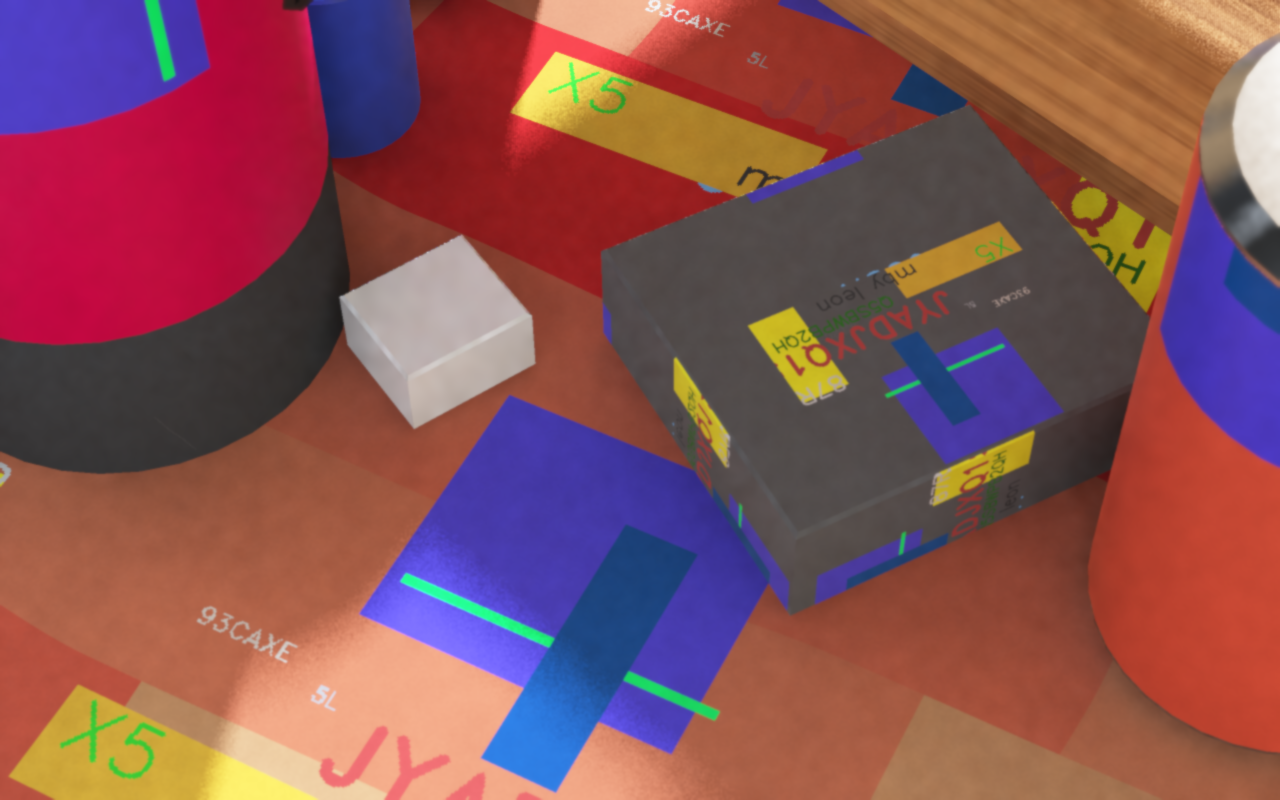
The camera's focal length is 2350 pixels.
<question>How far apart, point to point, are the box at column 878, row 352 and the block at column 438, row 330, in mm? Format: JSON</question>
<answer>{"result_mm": 85}</answer>
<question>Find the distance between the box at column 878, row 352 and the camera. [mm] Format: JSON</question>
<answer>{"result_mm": 435}</answer>
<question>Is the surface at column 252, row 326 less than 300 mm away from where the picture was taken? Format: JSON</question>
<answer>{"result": false}</answer>
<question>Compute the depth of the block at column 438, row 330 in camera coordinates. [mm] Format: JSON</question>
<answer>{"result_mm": 452}</answer>
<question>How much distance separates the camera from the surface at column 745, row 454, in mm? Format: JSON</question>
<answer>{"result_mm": 421}</answer>
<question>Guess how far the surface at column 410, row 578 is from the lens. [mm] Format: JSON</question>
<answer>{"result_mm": 437}</answer>
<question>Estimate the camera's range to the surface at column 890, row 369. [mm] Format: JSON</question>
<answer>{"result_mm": 433}</answer>
